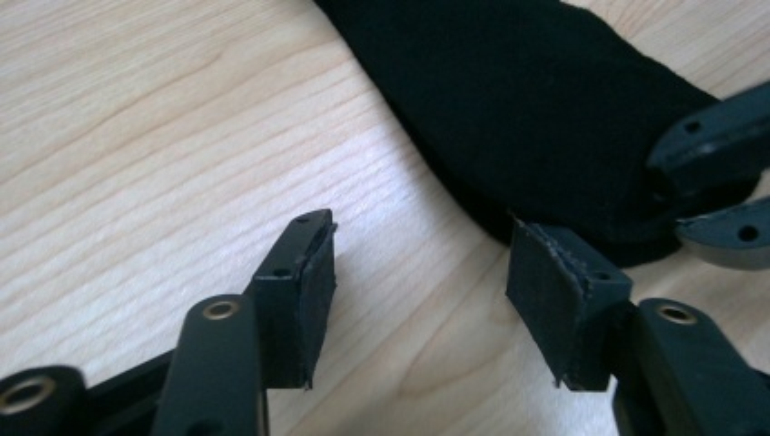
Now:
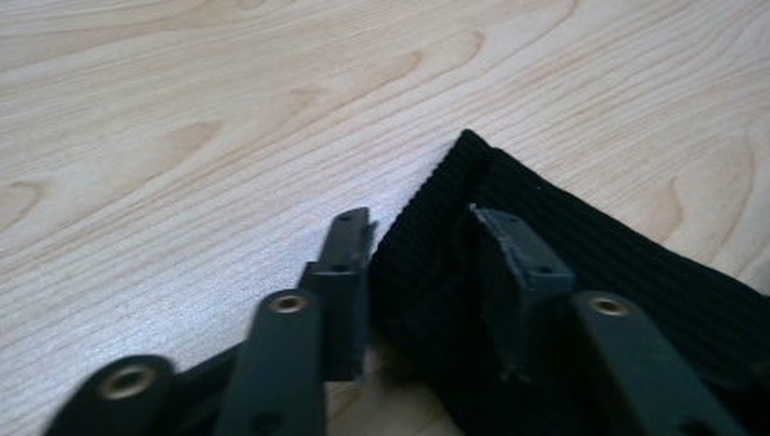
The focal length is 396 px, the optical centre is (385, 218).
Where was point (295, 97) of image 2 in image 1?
out of view
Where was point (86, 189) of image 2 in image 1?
out of view
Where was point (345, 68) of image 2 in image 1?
out of view
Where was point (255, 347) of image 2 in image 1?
on the gripper
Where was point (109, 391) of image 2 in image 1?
on the gripper
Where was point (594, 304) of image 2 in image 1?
on the gripper
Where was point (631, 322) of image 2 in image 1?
on the gripper
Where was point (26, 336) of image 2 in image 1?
out of view
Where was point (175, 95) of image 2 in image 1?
out of view
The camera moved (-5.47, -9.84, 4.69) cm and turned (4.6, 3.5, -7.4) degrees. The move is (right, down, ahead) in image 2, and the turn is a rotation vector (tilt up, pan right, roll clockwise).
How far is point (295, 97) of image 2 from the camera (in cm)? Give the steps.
Match in image 1: out of view, so can't triangulate
Depth ~ 14.0 cm
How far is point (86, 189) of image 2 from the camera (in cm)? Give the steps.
Match in image 1: out of view, so can't triangulate
Depth ~ 11.2 cm
